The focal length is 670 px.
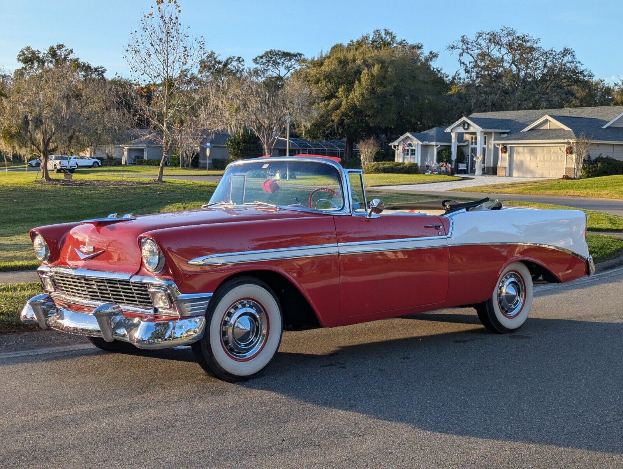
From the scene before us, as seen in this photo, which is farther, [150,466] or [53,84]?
[53,84]

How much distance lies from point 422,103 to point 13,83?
42941 mm

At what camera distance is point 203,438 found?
4012 millimetres

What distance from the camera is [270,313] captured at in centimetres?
521

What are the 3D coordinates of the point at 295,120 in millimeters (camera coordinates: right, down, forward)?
(-1416, -10016, 59031)

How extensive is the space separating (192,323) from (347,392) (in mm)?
1243

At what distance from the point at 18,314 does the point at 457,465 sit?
5.07 metres

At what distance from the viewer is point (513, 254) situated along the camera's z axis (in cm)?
680

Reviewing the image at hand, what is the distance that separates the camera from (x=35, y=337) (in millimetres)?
6578

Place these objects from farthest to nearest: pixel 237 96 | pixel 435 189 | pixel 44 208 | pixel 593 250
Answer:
pixel 237 96
pixel 435 189
pixel 44 208
pixel 593 250

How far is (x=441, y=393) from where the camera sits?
4934mm

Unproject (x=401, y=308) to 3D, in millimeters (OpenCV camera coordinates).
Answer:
(795, 654, 5941)

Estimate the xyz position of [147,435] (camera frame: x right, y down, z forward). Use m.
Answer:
(-0.99, 1.21, 4.05)

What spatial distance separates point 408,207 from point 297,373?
10.4 ft

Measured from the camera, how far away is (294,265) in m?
5.23

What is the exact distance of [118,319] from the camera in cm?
482

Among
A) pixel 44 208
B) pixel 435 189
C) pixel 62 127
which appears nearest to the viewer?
pixel 44 208

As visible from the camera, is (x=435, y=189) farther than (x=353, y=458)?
Yes

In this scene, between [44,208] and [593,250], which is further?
[44,208]

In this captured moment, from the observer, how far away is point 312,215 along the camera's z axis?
561 cm

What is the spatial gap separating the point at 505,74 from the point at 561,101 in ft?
23.2

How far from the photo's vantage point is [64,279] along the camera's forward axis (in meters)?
5.36

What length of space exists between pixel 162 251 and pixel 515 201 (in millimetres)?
21019
